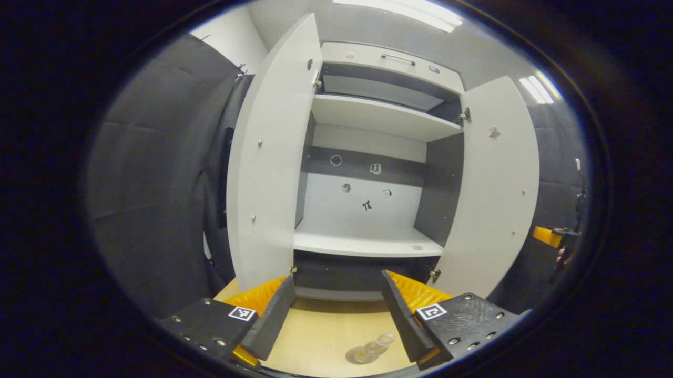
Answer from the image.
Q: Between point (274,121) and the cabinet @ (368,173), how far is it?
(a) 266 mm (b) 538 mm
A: (b) 538 mm
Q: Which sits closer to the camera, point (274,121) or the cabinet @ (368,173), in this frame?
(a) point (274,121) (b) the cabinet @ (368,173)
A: (a) point (274,121)
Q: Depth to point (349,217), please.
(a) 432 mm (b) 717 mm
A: (b) 717 mm
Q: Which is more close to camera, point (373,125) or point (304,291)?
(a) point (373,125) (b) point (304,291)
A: (b) point (304,291)
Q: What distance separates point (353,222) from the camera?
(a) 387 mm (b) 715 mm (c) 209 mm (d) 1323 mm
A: (b) 715 mm
